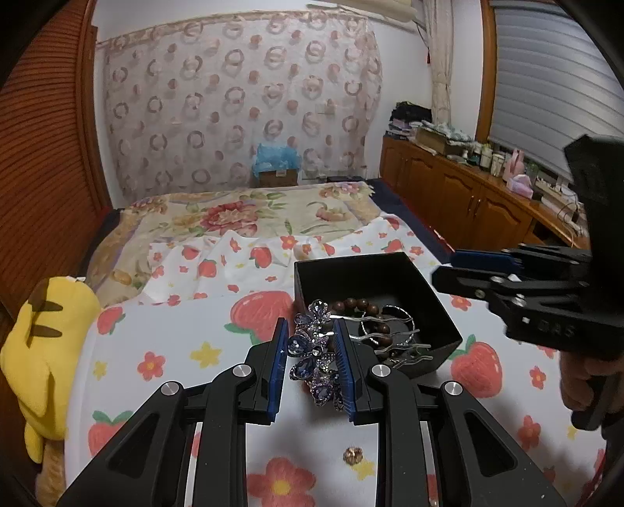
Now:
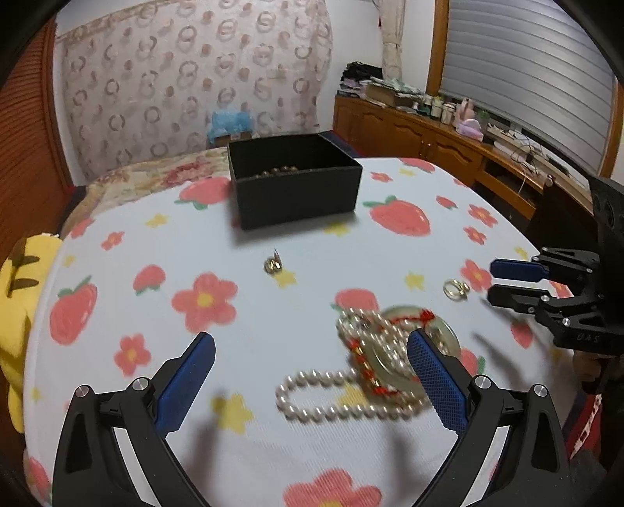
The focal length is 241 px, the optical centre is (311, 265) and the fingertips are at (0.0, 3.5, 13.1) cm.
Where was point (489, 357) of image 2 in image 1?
out of view
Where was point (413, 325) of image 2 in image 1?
out of view
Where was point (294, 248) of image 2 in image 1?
[374, 435]
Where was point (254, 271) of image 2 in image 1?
[332, 459]
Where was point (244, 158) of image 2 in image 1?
[314, 280]
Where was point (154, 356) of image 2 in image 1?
out of view
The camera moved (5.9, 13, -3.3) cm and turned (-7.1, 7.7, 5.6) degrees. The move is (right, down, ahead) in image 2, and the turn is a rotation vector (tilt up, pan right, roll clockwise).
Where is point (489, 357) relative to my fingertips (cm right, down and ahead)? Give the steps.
Match in image 1: out of view, so can't triangulate
Depth by eye ≈ 14.7 cm
Right of the camera ≈ 14.6 cm
Down from the camera ≈ 7.5 cm
Offset = (right, down, depth) - fingertips = (14.6, 7.5, 14.7) - (0.0, 3.5, 13.1) = (14.6, 4.0, 1.6) cm
Is that point where the fingertips would close? no
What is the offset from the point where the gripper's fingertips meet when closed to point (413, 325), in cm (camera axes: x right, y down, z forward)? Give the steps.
Match in image 1: out of view, so can't triangulate
Depth by eye ≈ 15.3 cm
Right of the camera ≈ 7.1 cm
Down from the camera ≈ 4.1 cm
Offset = (right, down, depth) - fingertips = (7.1, 4.1, 15.3) - (0.0, 3.5, 13.1) = (7.1, 0.6, 2.2) cm
Is that point where the fingertips would close? no
